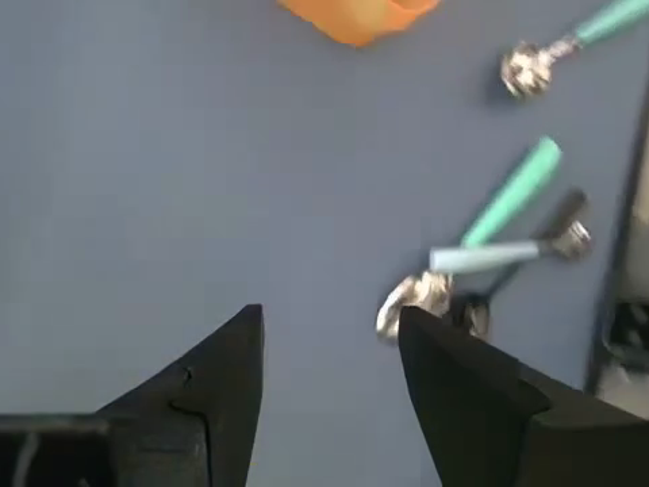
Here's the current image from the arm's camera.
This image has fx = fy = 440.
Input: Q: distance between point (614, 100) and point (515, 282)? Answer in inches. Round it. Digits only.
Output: 6
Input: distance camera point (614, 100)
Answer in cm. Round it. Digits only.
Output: 35
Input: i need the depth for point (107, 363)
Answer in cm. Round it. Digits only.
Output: 23
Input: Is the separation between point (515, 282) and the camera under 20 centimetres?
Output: No
